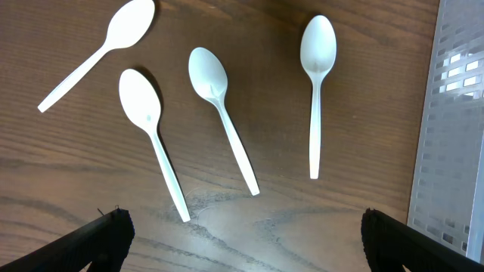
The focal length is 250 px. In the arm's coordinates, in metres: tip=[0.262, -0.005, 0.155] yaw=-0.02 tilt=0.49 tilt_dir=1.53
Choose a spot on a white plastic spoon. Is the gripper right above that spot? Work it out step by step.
White plastic spoon: pixel (318, 44)
Spot straight below the gripper: (240, 173)
Error right in the picture ≈ 0.078 m
Error up in the picture ≈ 0.137 m
Picture right, in the arm's axes = (cos(yaw), sin(yaw)) = (cos(-0.02), sin(-0.02)) = (1.000, -0.020)
Picture up, in the arm's axes = (-sin(yaw), cos(yaw)) = (0.020, 1.000)
Move = error right × picture right + error up × picture up = 0.078 × (1.000, -0.020) + 0.137 × (0.020, 1.000) = (0.081, 0.135) m
New position = tip + move = (0.262, -0.005) + (0.081, 0.135) = (0.343, 0.130) m
Length of the move = √(0.081² + 0.135²) = 0.157 m
Lined up (within 0.02 m)? 0.157 ≥ 0.02, so no
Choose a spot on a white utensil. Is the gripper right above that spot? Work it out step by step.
White utensil: pixel (131, 20)
Spot straight below the gripper: (240, 173)
Error right in the picture ≈ -0.116 m
Error up in the picture ≈ 0.159 m
Picture right, in the arm's axes = (cos(yaw), sin(yaw)) = (cos(-0.02), sin(-0.02)) = (1.000, -0.020)
Picture up, in the arm's axes = (-sin(yaw), cos(yaw)) = (0.020, 1.000)
Move = error right × picture right + error up × picture up = -0.116 × (1.000, -0.020) + 0.159 × (0.020, 1.000) = (-0.113, 0.161) m
New position = tip + move = (0.262, -0.005) + (-0.113, 0.161) = (0.149, 0.156) m
Length of the move = √((-0.113)² + 0.161²) = 0.197 m
Lined up (within 0.02 m)? 0.197 ≥ 0.02, so no
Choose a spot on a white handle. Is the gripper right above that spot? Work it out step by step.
White handle: pixel (167, 170)
Spot straight below the gripper: (240, 173)
Error right in the picture ≈ -0.078 m
Error up in the picture ≈ 0.002 m
Picture right, in the arm's axes = (cos(yaw), sin(yaw)) = (cos(-0.02), sin(-0.02)) = (1.000, -0.020)
Picture up, in the arm's axes = (-sin(yaw), cos(yaw)) = (0.020, 1.000)
Move = error right × picture right + error up × picture up = -0.078 × (1.000, -0.020) + 0.002 × (0.020, 1.000) = (-0.078, 0.004) m
New position = tip + move = (0.262, -0.005) + (-0.078, 0.004) = (0.184, -0.001) m
Length of the move = √((-0.078)² + 0.004²) = 0.078 m
Lined up (within 0.02 m)? 0.078 ≥ 0.02, so no
